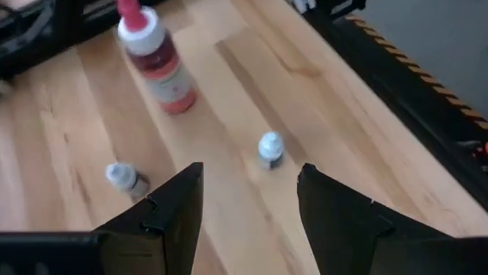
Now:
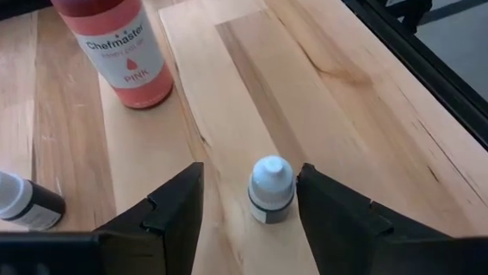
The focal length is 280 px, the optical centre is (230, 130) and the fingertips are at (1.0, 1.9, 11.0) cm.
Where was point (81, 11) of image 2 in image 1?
[151, 67]
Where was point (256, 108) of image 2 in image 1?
[253, 102]
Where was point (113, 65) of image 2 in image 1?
[166, 92]
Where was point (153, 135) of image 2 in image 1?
[190, 128]
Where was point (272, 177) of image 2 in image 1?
[271, 142]
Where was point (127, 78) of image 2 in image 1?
[172, 97]
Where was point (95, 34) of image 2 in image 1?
[158, 77]
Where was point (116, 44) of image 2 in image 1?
[168, 80]
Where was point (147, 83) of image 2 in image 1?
[183, 97]
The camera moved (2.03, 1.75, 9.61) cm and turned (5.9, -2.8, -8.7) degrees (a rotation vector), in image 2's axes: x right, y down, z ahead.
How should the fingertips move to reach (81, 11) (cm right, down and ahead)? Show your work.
In image 1: (151, 67)
Lens distortion: small
With the camera's turn undone = (151, 67) rotated by (-5.9, 2.8, 8.7) degrees = (175, 87)
Parallax in x = 175 - 81 = 94 px
Pixels from centre = 175 - 230 = -55 px
Depth = (focal length * move right - pixels from centre * move ahead) / parallax = (280 * 2.03 - (-55) * 9.61) / 94 = (568.4 - (-528.55)) / 94 = 1096.95 / 94 = 11.7 cm
Right of the camera = (x - centre x) * depth / focal length = (81 - 230) * 11.7 / 280 = -6.2 cm
Down from the camera = (y - centre y) * depth / focal length = (11 - 130) * 11.7 / 280 = -5.0 cm
From the fingertips = (right, down, depth) - fingertips = (-6.2, -5.0, 11.7) - (1.0, 1.9, 11.0) = (-7.2, -6.9, 0.7) cm
Between the fingers? no
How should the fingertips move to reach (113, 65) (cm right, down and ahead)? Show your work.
In image 1: (166, 92)
Lens distortion: small
With the camera's turn undone = (166, 92) rotated by (-5.9, 2.8, 8.7) degrees = (185, 113)
Parallax in x = 185 - 113 = 72 px
Pixels from centre = 185 - 230 = -45 px
Depth = (focal length * move right - pixels from centre * move ahead) / parallax = (280 * 2.03 - (-45) * 9.61) / 72 = (568.4 - (-432.45)) / 72 = 1000.85 / 72 = 13.9 cm
Right of the camera = (x - centre x) * depth / focal length = (113 - 230) * 13.9 / 280 = -5.8 cm
Down from the camera = (y - centre y) * depth / focal length = (65 - 130) * 13.9 / 280 = -3.2 cm
From the fingertips = (right, down, depth) - fingertips = (-5.8, -3.2, 13.9) - (1.0, 1.9, 11.0) = (-6.8, -5.1, 2.9) cm
Between the fingers? no
